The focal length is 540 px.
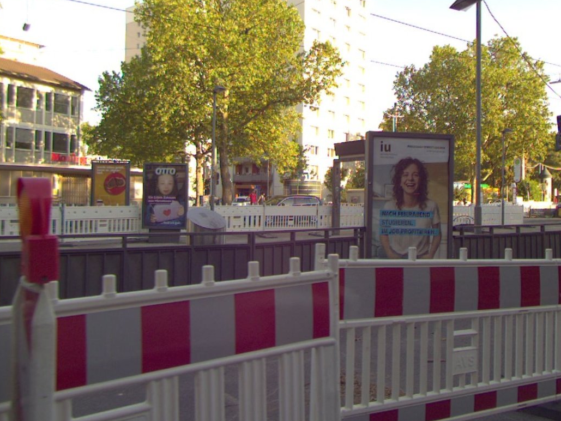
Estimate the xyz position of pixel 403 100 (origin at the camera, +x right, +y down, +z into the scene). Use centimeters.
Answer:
(1391, -1190, 5960)

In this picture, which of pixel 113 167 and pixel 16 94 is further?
pixel 16 94

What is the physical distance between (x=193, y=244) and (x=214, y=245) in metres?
0.25

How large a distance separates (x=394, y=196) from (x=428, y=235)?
76cm

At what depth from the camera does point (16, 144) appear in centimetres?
5021

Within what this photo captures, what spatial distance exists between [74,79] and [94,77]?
15301 millimetres

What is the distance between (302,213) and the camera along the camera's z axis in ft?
63.3

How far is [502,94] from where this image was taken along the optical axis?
4940 centimetres

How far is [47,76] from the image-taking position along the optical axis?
51743 millimetres

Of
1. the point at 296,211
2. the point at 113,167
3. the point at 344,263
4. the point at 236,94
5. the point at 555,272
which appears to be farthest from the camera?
the point at 236,94

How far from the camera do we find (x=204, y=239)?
19.6 ft

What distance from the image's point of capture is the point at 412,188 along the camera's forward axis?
25.6ft

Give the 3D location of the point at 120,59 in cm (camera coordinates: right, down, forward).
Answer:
(-1264, -1154, 4274)

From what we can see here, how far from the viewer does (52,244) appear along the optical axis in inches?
567

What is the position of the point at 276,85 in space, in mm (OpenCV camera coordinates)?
(-242, -8384, 37214)

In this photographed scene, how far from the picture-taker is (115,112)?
46.9 m

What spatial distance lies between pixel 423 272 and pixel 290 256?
7.63 feet

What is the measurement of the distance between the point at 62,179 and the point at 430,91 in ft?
125

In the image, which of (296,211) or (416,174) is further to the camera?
(296,211)

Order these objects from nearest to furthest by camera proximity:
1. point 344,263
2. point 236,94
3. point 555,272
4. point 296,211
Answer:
point 555,272
point 344,263
point 296,211
point 236,94

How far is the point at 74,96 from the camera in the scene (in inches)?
2165

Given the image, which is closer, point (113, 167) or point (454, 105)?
point (113, 167)

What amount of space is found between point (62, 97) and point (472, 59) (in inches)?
2183
